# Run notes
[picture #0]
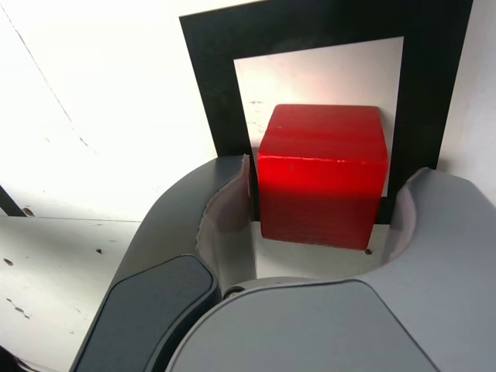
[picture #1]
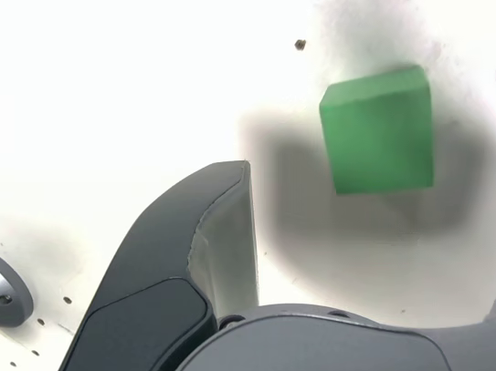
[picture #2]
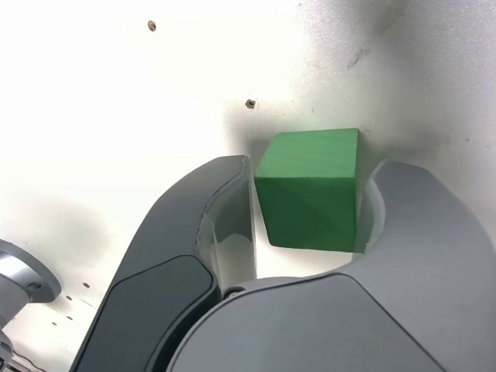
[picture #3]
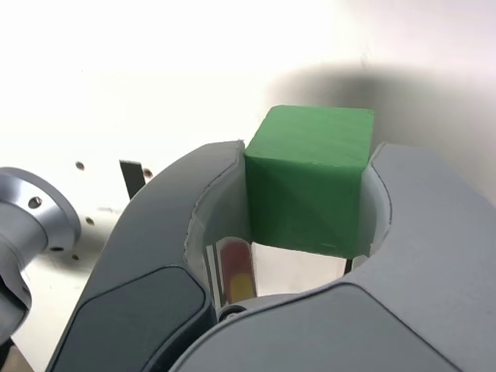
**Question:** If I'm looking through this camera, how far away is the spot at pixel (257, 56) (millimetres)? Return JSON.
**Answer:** {"value_mm": 232}

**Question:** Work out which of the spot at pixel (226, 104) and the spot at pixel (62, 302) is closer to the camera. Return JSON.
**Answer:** {"value": "spot at pixel (226, 104)"}

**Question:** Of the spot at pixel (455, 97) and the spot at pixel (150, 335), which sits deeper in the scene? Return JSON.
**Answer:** {"value": "spot at pixel (455, 97)"}

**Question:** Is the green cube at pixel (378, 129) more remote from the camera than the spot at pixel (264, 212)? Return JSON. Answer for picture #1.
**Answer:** {"value": false}

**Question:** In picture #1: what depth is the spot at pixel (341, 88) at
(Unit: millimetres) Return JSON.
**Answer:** {"value_mm": 159}

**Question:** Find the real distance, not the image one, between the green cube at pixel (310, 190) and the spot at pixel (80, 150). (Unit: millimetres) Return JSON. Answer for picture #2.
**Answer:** {"value_mm": 170}

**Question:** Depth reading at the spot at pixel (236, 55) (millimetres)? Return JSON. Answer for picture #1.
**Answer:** {"value_mm": 181}

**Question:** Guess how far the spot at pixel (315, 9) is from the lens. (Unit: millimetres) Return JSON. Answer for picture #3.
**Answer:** {"value_mm": 209}

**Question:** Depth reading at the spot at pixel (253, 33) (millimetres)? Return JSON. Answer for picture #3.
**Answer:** {"value_mm": 224}

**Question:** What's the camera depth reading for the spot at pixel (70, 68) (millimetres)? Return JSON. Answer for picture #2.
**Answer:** {"value_mm": 170}

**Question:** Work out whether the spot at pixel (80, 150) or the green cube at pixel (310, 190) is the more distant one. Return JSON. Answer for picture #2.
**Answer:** {"value": "spot at pixel (80, 150)"}

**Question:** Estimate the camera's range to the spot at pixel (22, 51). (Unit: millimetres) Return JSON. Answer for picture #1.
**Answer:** {"value_mm": 218}

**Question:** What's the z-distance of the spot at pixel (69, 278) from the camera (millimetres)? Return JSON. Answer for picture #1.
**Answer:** {"value_mm": 313}

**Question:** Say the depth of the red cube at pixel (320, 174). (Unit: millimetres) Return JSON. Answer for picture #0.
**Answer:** {"value_mm": 98}

